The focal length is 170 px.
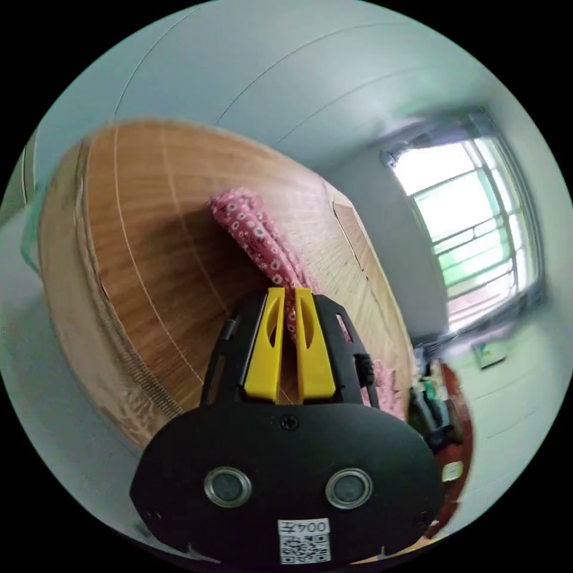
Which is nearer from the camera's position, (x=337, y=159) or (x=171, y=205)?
(x=171, y=205)

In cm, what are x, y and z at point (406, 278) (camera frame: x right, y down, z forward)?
(166.1, -19.9, 203.2)

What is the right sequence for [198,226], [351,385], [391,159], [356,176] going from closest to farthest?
[351,385]
[198,226]
[391,159]
[356,176]

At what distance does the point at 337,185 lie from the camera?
2.107 m

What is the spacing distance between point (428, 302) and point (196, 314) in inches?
109.90

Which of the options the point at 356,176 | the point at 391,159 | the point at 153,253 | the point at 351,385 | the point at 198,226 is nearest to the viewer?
the point at 351,385

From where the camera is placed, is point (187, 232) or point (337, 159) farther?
point (337, 159)

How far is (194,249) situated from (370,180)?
2.628m

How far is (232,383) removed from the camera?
6.3cm

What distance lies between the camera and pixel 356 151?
175.2 centimetres

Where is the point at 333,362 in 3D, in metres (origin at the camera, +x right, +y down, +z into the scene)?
(0.021, 0.033, 0.074)

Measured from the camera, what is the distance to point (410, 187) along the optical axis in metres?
1.678

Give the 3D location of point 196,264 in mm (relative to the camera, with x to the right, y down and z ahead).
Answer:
(-94, -29, 157)

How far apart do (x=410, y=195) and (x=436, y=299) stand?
152.2 cm

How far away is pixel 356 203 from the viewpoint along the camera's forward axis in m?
2.080

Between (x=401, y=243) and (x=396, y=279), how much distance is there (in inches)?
20.02

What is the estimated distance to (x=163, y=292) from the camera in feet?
0.416

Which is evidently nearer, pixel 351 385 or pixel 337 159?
pixel 351 385

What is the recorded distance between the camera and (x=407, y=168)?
5.262 feet

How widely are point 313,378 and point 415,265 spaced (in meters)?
2.602

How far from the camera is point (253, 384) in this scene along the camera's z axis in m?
0.064

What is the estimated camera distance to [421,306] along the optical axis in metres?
2.002

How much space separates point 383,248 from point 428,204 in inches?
37.94
